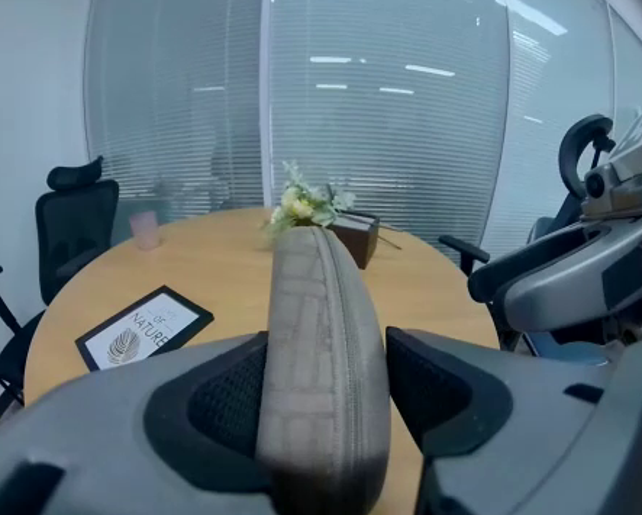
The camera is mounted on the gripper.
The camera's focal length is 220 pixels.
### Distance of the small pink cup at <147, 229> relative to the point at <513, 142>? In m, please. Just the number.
1.464

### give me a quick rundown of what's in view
A robot gripper is holding a grey, zip-edged padded item over a round light-wood table. On the table are a framed leaf print, a pink cup and some pale flowers next to a brown box-like object. Dark office chairs sit around it, another robot arm is on the right, and glass panels with blinds are behind.

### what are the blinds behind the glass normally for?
They block light and give the room some privacy.

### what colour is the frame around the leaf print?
Black

